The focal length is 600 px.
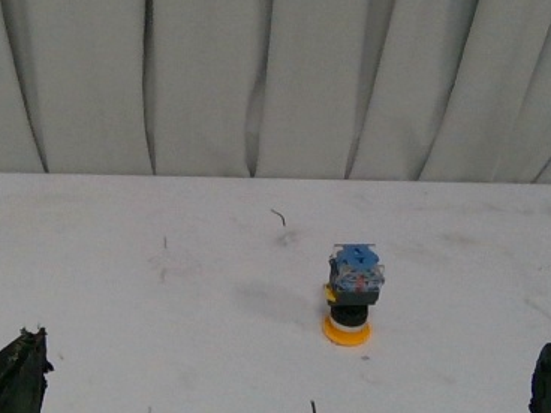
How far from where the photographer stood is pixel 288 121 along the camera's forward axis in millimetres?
648

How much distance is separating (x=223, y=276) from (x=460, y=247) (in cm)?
24.0

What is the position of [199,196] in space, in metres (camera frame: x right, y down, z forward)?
(-0.083, -0.011, 0.651)

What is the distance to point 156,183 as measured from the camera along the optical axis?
670 mm

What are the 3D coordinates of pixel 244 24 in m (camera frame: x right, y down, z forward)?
(-0.030, -0.176, 0.580)

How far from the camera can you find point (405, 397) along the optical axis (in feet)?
1.414

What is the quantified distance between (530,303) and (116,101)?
1.453 ft

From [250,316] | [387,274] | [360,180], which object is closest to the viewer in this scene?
[250,316]

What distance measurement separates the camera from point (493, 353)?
1.569 ft

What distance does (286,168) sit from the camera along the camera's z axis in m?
0.689

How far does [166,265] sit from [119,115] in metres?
0.187

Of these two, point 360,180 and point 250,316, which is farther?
point 360,180

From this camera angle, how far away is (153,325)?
472mm

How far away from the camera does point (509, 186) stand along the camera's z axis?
72.5 centimetres

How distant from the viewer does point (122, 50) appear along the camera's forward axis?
0.583m

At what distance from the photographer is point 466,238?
62.0 centimetres

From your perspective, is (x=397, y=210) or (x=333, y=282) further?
(x=397, y=210)

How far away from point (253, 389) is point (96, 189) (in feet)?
1.075

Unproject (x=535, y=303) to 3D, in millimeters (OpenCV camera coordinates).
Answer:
(226, 85, 538)

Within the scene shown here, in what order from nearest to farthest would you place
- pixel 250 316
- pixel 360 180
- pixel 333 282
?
pixel 333 282, pixel 250 316, pixel 360 180

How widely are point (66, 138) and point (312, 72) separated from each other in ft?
0.900

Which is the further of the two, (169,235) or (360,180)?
(360,180)

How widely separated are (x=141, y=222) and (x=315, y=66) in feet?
0.772
